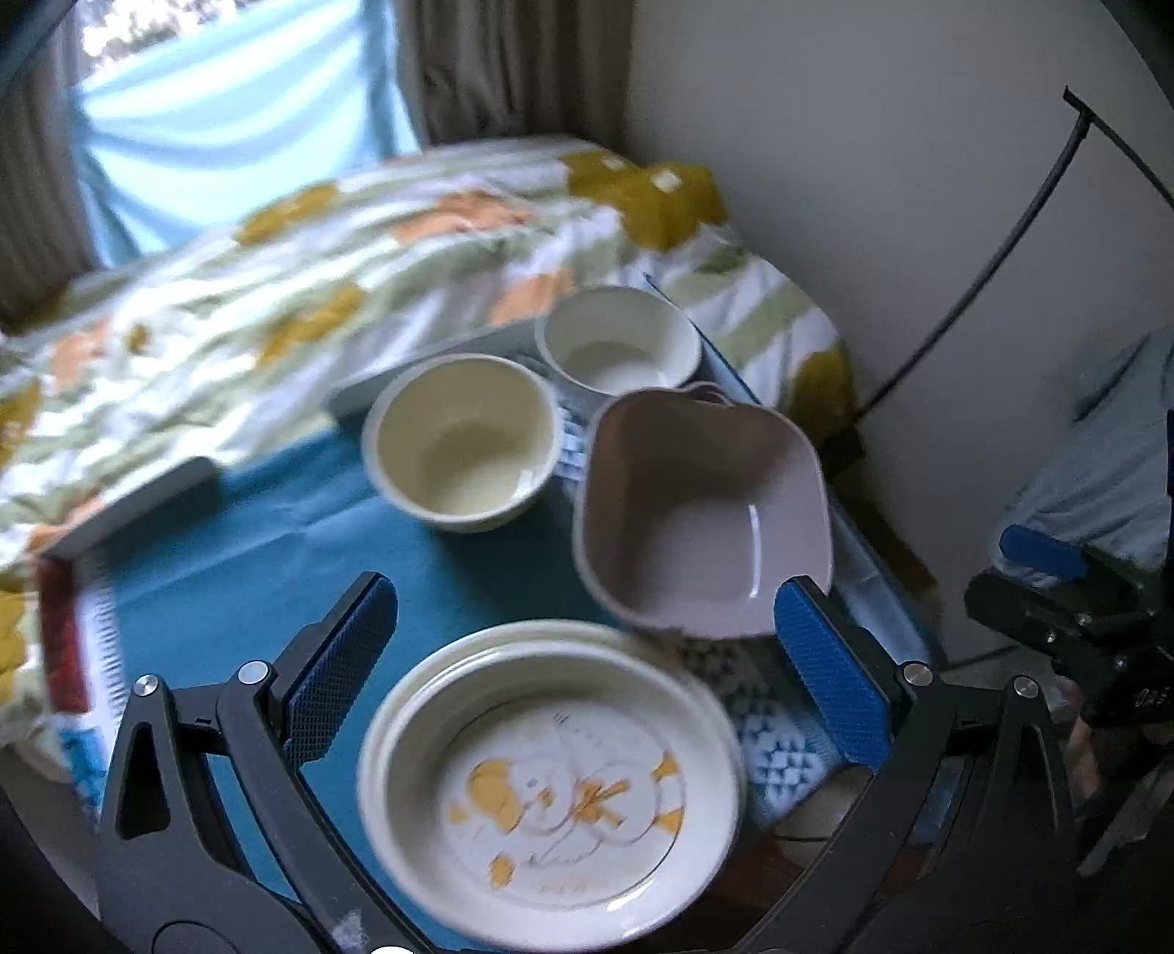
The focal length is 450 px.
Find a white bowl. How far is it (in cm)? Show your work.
Position in the image: (609, 339)
Edges: (549, 365), (687, 319)
Apparent span = sqrt((687 - 549)^2 + (365 - 319)^2) = 145 px
Physical span: about 10.9 cm
Distance from the camera = focal length * physical span / apparent span = 450 * 10.9 / 145 = 33.8 cm
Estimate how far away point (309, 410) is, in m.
0.500
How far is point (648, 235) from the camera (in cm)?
73.5
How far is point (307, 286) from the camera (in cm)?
63.9
